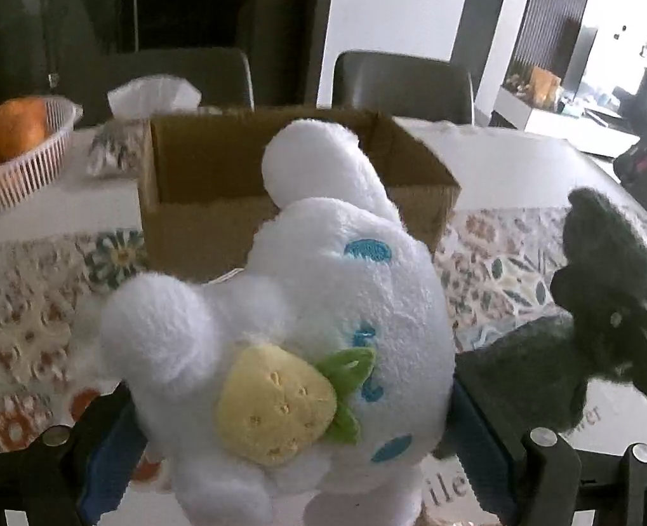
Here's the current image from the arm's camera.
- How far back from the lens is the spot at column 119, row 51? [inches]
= 47.8
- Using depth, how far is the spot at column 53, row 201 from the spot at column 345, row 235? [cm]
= 50.1
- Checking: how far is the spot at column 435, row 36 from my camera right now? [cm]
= 143.9
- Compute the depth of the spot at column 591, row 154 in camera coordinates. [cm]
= 269.4
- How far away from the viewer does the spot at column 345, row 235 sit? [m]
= 0.096
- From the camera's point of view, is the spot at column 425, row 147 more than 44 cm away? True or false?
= False.
